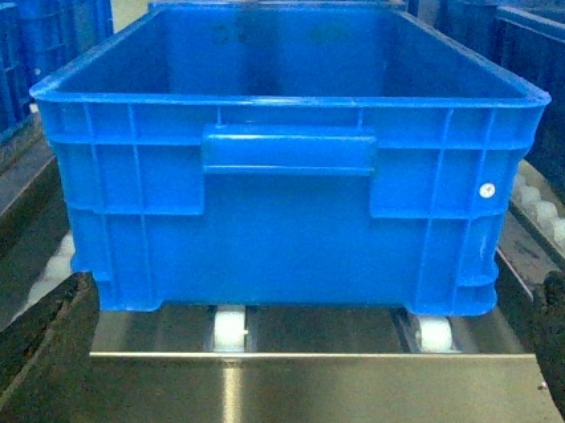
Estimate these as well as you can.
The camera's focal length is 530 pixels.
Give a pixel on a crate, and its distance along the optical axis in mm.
287,169, 317 millimeters
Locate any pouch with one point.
I can't tell, because I don't see any pouch.
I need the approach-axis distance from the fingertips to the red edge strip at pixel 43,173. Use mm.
I can't see the red edge strip here.
